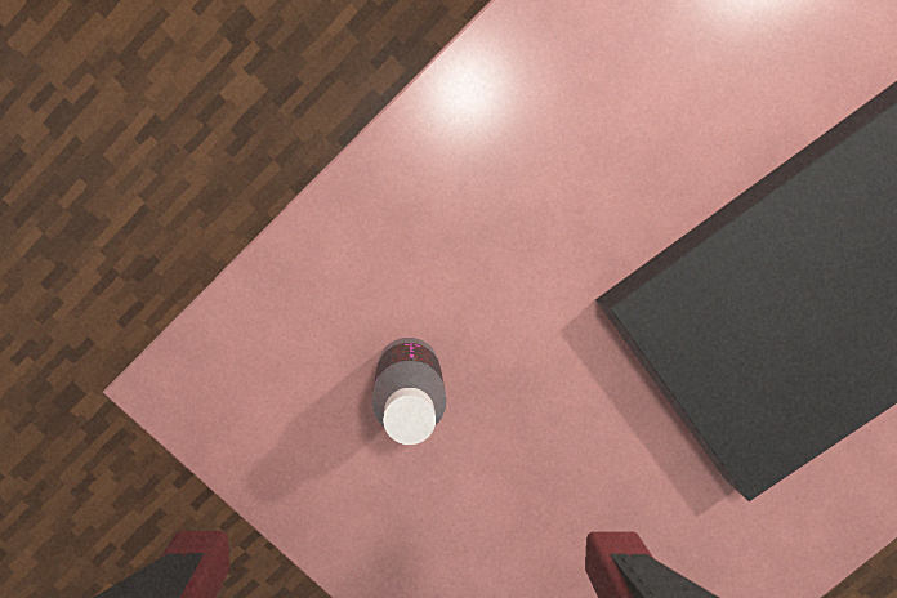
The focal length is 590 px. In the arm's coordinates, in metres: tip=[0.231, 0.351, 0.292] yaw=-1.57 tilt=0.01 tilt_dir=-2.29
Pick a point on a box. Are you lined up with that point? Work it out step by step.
Box: at (810, 290)
Going straight down, the gripper lands at: (405, 294)
Gap right in the image ≈ 0.272 m
Gap up in the image ≈ 0.010 m
Image right, in the arm's axes = (cos(yaw), sin(yaw)) = (cos(-1.57), sin(-1.57)) = (0.001, -1.000)
Image up, in the arm's axes = (-sin(yaw), cos(yaw)) = (1.000, 0.001)
Move = gap right × image right + gap up × image up = 0.272 × (0.001, -1.000) + 0.010 × (1.000, 0.001) = (0.010, -0.272) m
Target = tip + move = (0.231, 0.351) + (0.010, -0.272) = (0.241, 0.079) m
Length of the move = √(0.010² + (-0.272)²) = 0.272 m
Lined up (within 0.02 m)? 0.272 ≥ 0.02, so no
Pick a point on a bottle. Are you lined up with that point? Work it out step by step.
Bottle: at (409, 391)
Going straight down, the gripper lands at: (405, 294)
Gap right in the image ≈ 0.003 m
Gap up in the image ≈ -0.040 m
Image right, in the arm's axes = (cos(yaw), sin(yaw)) = (cos(-1.57), sin(-1.57)) = (0.001, -1.000)
Image up, in the arm's axes = (-sin(yaw), cos(yaw)) = (1.000, 0.001)
Move = gap right × image right + gap up × image up = 0.003 × (0.001, -1.000) + (-0.040) × (1.000, 0.001) = (-0.040, -0.003) m
Target = tip + move = (0.231, 0.351) + (-0.040, -0.003) = (0.191, 0.348) m
Length of the move = √((-0.040)² + (-0.003)²) = 0.040 m
Lined up (within 0.02 m)? 0.040 ≥ 0.02, so no
